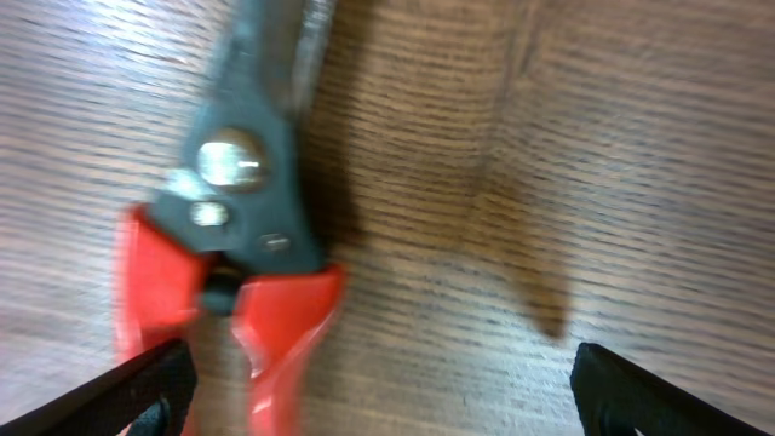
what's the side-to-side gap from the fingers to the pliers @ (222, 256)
About 3.5 centimeters left, I think.
